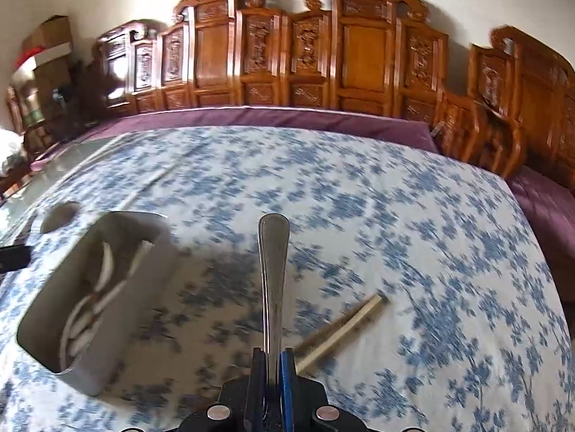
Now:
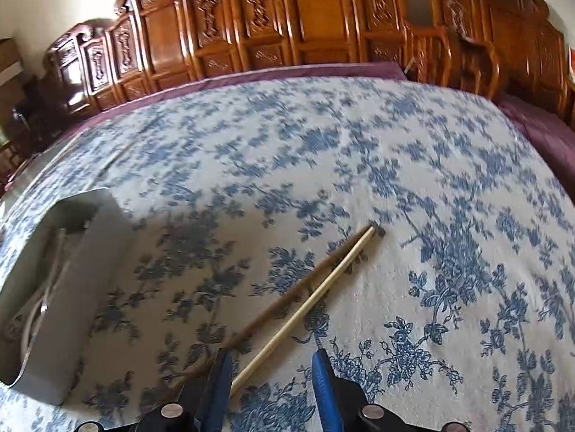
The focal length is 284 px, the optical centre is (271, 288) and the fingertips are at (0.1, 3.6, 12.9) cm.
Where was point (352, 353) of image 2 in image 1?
[349, 390]
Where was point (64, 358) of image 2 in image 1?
[106, 357]
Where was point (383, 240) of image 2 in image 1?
[385, 308]
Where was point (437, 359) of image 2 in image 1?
[411, 404]
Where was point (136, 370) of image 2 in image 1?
[176, 378]
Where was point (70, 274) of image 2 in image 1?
[128, 285]
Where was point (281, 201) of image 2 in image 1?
[310, 260]
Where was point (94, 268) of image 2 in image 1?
[146, 285]
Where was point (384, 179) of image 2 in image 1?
[395, 254]
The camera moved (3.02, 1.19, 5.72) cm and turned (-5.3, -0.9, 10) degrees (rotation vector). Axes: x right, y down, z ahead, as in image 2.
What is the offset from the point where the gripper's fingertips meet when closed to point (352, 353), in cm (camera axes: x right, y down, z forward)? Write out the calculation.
Match in image 1: (349, 390)
Lens distortion: too large to triangulate
Depth by eye ~ 16.5 cm
Right of the camera ~ 4.9 cm
Down from the camera ~ 4.0 cm
From the fingertips = (right, down, depth) - fingertips = (4.9, 4.0, 16.5) - (0.1, 3.6, 12.9) = (4.8, 0.4, 3.6) cm
Would closing now pinch that exact spot? no
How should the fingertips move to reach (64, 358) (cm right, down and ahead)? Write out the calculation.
Match in image 1: (106, 357)
Lens distortion: too large to triangulate
Depth by eye ~ 17.5 cm
Right of the camera ~ -16.5 cm
Down from the camera ~ 5.6 cm
From the fingertips = (right, down, depth) - fingertips = (-16.5, 5.6, 17.5) - (0.1, 3.6, 12.9) = (-16.6, 2.0, 4.6) cm
Would closing now pinch that exact spot? no
